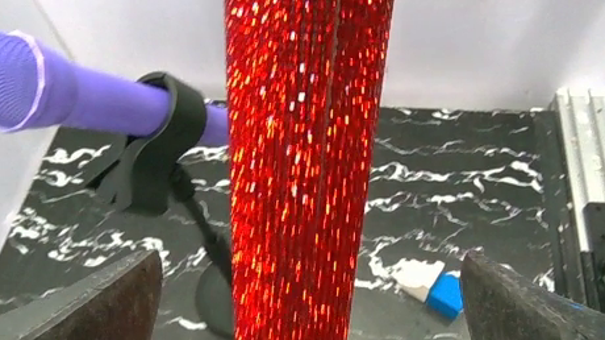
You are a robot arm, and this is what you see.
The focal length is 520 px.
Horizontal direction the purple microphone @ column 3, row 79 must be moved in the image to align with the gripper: right.
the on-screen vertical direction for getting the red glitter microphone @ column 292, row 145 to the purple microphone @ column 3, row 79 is up
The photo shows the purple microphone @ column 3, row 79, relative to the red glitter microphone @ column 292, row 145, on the left.
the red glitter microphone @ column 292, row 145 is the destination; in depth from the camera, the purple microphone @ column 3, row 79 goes closer
